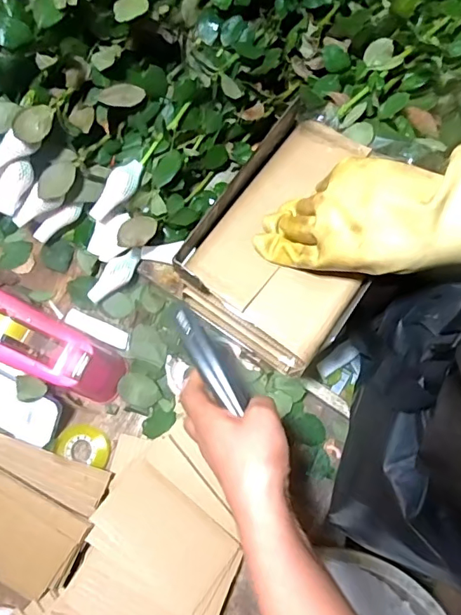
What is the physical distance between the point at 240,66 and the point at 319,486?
20.55 inches

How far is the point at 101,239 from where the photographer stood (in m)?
0.590

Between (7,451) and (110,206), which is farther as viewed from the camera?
(110,206)

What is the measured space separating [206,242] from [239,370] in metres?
0.188

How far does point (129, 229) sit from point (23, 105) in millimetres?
177

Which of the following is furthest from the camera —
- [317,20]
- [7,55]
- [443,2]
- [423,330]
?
[317,20]

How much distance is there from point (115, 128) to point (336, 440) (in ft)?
1.491

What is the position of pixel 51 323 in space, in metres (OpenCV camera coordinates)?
(-0.194, 0.018, 0.527)

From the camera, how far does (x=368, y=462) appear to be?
480 mm

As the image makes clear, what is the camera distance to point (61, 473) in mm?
517

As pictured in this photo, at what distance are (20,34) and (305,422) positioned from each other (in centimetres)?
51.2

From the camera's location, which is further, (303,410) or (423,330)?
(303,410)

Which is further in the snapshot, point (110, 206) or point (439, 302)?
point (110, 206)

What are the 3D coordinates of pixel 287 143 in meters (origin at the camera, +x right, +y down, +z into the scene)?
(0.057, -0.162, 0.480)

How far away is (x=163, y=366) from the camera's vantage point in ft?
1.875

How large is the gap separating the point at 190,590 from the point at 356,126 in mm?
493

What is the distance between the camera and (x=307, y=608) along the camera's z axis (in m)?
0.302

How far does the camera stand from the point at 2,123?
512 mm

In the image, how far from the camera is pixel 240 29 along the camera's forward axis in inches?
23.89

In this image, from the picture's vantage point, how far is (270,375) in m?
0.570

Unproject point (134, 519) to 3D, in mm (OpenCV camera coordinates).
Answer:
(-102, 224, 513)

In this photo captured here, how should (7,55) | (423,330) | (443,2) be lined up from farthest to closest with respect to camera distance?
(443,2), (7,55), (423,330)

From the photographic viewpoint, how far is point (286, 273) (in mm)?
442
